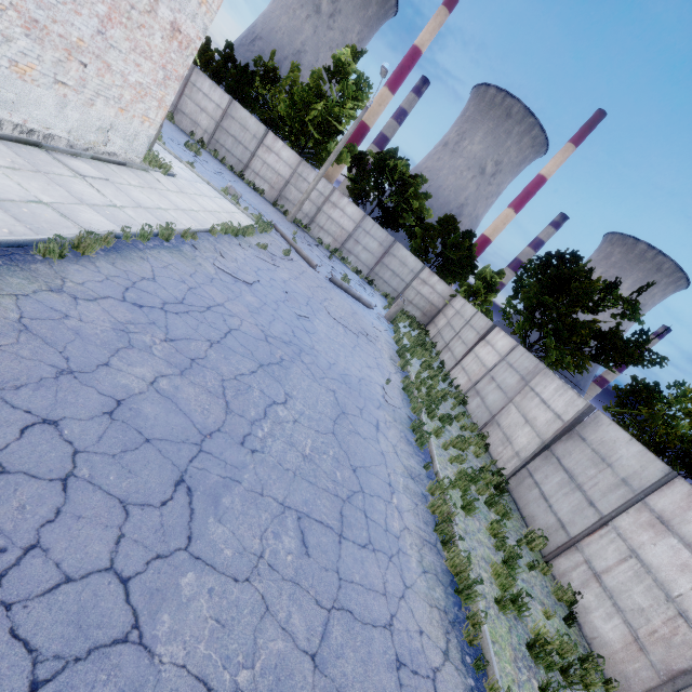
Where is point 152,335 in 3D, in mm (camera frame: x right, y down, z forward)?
(-3127, -166, 5605)

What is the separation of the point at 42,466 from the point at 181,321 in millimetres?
3588

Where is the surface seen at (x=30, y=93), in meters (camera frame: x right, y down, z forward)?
(-6.59, -5.28, 7.24)

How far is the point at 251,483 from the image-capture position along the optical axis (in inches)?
183

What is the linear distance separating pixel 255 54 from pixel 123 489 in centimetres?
9840

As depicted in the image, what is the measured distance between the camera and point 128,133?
33.7 ft

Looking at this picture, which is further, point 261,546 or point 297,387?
point 297,387

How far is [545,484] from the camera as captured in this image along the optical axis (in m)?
10.3

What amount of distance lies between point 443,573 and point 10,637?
562 centimetres

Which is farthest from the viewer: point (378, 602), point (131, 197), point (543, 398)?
point (543, 398)

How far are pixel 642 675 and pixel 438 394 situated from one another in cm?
897

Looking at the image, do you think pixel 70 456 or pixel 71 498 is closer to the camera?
pixel 71 498

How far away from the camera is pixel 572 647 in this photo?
6148 millimetres

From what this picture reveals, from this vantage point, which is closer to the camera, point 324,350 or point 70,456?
point 70,456

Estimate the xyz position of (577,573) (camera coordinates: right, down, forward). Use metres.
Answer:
(5.47, 5.37, 8.16)

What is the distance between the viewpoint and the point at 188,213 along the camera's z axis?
448 inches

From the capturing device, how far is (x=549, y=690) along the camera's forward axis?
514 cm

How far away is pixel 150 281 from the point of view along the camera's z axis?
6777mm

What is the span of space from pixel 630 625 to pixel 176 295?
440 inches

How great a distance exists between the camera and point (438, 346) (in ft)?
76.5

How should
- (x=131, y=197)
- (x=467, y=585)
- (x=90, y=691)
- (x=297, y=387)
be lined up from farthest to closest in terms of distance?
(x=131, y=197)
(x=297, y=387)
(x=467, y=585)
(x=90, y=691)

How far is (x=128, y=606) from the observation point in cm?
285

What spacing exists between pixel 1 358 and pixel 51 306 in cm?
122
